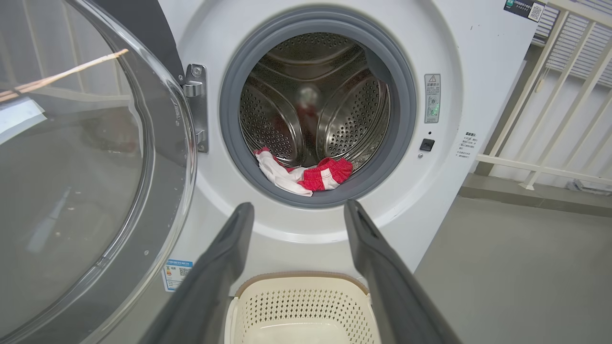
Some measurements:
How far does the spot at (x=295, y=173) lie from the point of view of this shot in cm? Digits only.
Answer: 50.2
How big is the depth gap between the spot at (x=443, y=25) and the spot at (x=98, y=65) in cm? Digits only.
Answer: 11.6
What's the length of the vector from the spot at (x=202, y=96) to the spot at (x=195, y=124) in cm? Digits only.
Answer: 4.8
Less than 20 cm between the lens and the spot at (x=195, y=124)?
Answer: No
